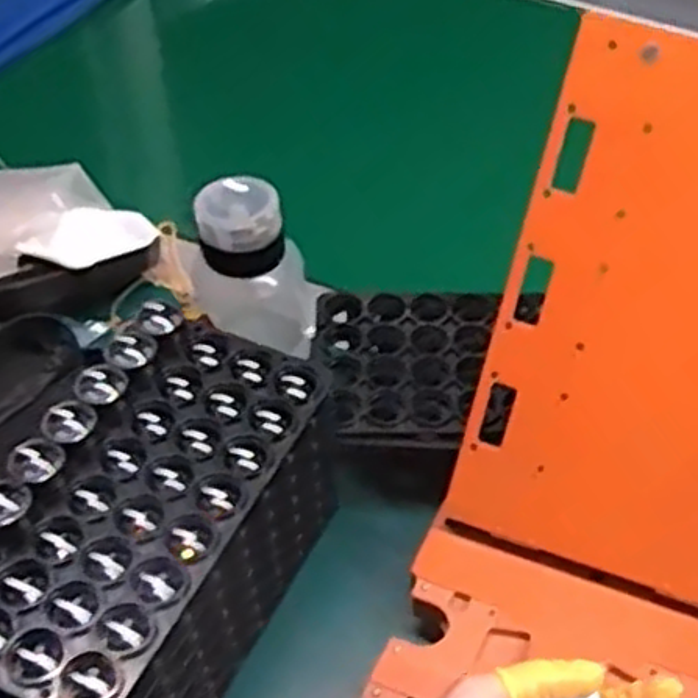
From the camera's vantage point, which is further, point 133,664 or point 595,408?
point 595,408

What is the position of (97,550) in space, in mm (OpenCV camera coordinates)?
(-102, 83, 403)

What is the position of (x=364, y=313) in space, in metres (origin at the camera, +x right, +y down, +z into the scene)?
(0.010, -0.018, 0.559)

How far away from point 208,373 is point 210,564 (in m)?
0.10

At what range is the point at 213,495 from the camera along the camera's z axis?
0.42 meters

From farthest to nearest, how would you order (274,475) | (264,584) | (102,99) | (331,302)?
1. (102,99)
2. (331,302)
3. (264,584)
4. (274,475)

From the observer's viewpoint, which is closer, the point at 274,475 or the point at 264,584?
the point at 274,475

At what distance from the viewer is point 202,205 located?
53.7cm

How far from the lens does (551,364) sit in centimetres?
45.2

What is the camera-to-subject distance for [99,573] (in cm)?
39.6

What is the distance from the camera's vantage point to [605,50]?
0.43 metres

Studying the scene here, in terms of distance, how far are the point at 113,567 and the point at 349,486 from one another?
6.95 inches

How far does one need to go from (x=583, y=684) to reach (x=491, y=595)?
98 mm

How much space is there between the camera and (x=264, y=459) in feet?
1.43

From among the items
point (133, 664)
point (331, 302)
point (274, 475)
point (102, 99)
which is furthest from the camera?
point (102, 99)

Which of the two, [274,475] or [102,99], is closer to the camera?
[274,475]

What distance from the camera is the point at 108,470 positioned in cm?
42.9

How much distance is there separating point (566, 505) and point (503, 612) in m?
0.06

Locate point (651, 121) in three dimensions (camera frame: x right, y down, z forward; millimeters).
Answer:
(129, -94, 430)

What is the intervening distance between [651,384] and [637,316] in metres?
0.03

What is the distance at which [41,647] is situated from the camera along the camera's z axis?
374mm

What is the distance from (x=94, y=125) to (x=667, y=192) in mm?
658

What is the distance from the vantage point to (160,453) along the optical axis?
436 millimetres
